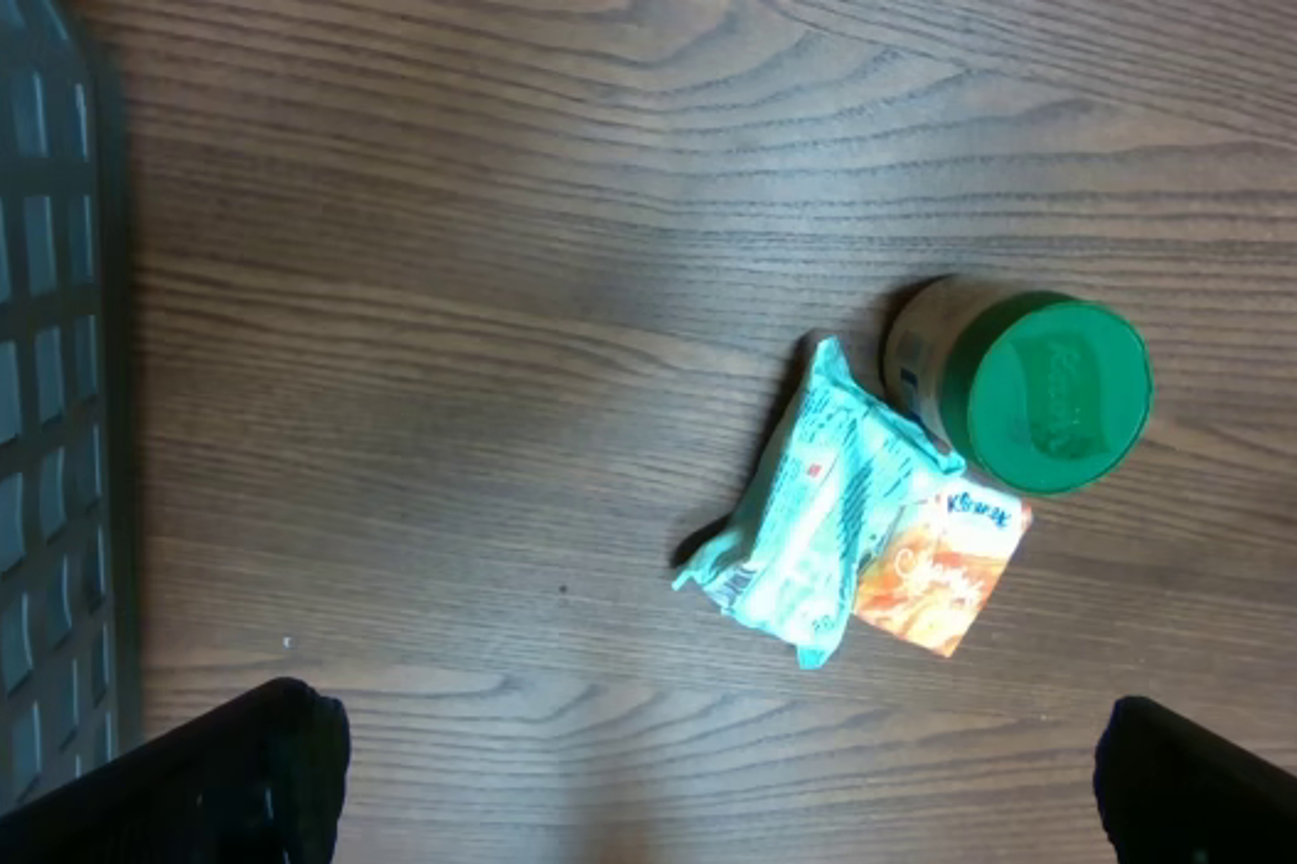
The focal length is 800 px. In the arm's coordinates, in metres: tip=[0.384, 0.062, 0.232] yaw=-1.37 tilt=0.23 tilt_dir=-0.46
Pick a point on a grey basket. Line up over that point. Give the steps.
Grey basket: at (35, 710)
Spot straight below the gripper: (631, 369)
Offset right in the image ≈ -0.181 m
Offset up in the image ≈ -0.083 m
Image right, in the arm's axes = (cos(yaw), sin(yaw)) = (cos(-1.37), sin(-1.37)) = (0.199, -0.980)
Image up, in the arm's axes = (-sin(yaw), cos(yaw)) = (0.980, 0.199)
Move = offset right × image right + offset up × image up = -0.181 × (0.199, -0.980) + (-0.083) × (0.980, 0.199) = (-0.117, 0.161) m
New position = tip + move = (0.384, 0.062) + (-0.117, 0.161) = (0.267, 0.223) m
Length of the move = √((-0.117)² + 0.161²) = 0.199 m
Lined up to begin with (within 0.02 m)? 0.199 ≥ 0.02, so no
